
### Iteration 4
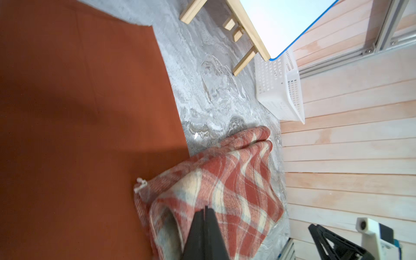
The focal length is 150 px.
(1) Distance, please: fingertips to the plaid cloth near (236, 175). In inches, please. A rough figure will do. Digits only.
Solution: 7

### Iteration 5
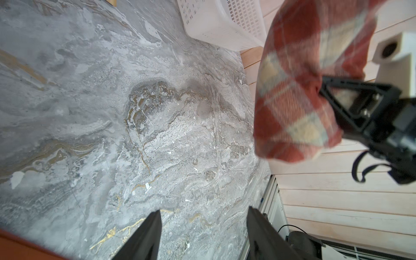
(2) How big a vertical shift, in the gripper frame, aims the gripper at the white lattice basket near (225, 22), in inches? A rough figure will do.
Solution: 5 up
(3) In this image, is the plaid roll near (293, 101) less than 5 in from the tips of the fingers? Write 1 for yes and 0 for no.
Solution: 0
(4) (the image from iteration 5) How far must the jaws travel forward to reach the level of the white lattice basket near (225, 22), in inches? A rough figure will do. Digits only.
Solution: 10
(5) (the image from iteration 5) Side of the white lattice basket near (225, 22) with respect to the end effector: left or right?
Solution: right
